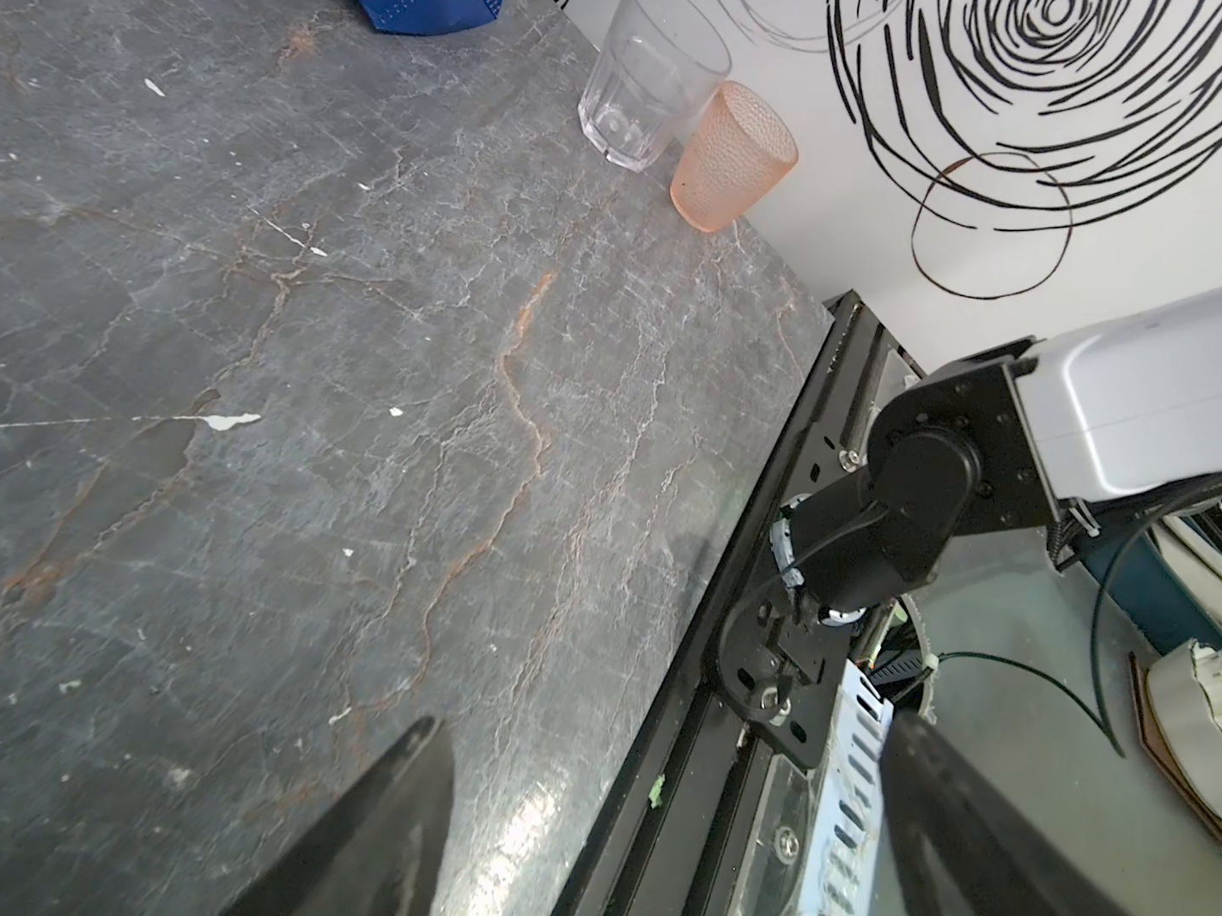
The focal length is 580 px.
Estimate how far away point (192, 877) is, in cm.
14.9
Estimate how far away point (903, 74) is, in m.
0.461
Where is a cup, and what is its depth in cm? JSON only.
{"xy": [741, 155], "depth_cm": 39.4}
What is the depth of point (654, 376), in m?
0.344
